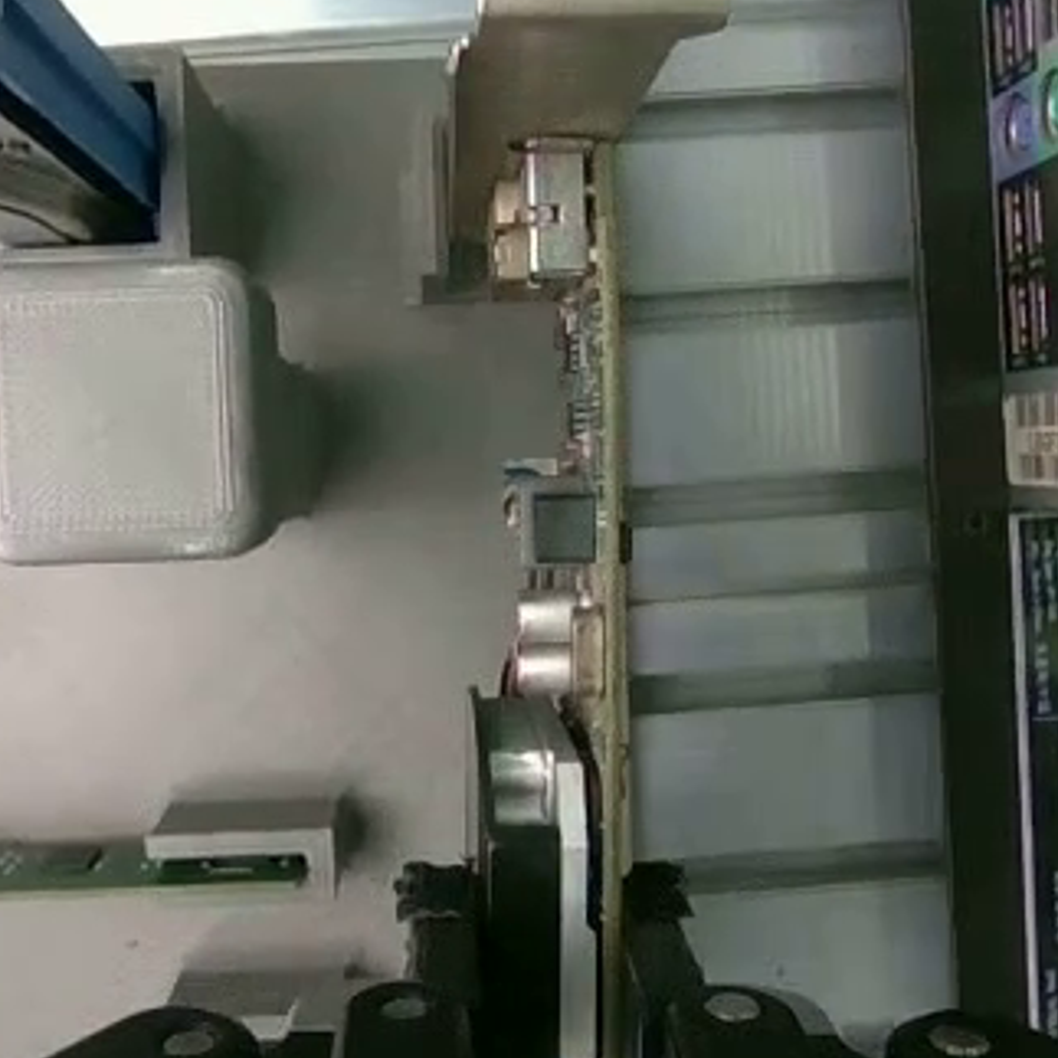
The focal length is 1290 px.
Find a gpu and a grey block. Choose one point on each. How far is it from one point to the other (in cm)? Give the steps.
Gpu: at (555, 548), depth ≈ 15.7 cm
Grey block: at (109, 404), depth ≈ 12.2 cm
Difference across the image ≈ 4.7 cm
Depth difference = 15.7 - 12.2 = 3.5 cm
Straight-line distance = √(difference across the image² + depth difference²) = √(4.7² + 3.5²) = 5.9 cm
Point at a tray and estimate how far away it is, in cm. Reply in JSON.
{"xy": [345, 712], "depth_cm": 26.8}
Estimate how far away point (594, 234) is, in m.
0.15
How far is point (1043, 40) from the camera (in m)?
0.23
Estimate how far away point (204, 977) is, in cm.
26.5
